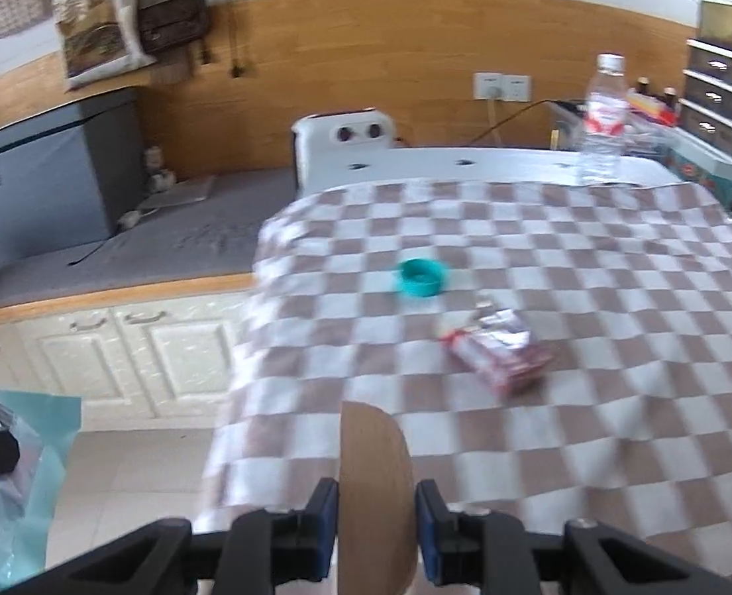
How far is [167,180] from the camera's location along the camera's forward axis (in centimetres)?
139.5

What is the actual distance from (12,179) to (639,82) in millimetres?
1839

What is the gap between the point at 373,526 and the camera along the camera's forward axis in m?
0.117

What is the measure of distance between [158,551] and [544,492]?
262 millimetres

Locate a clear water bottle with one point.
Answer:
[603,115]

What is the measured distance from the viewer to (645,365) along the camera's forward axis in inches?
14.36

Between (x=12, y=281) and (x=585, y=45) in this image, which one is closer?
(x=12, y=281)

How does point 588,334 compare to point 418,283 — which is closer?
point 588,334

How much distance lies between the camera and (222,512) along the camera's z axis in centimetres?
28.0

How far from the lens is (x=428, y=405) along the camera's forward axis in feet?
1.136

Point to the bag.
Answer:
(6, 480)

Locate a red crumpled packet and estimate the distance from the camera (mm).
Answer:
(503,350), 362 mm

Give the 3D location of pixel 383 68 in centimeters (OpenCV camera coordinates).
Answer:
(4.6, -66.7, 132.3)

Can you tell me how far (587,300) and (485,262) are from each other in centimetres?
11.7

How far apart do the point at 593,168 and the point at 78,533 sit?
1381 mm

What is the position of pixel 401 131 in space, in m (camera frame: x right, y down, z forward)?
(0.103, -0.502, 1.427)

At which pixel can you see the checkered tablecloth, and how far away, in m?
(636, 307), 0.438 m

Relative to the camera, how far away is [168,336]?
1.107 metres

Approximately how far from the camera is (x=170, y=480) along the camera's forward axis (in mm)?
1156

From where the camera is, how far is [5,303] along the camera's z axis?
39.18 inches

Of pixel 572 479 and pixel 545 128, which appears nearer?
pixel 572 479

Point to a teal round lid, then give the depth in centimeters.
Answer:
(422, 277), 48.7 centimeters
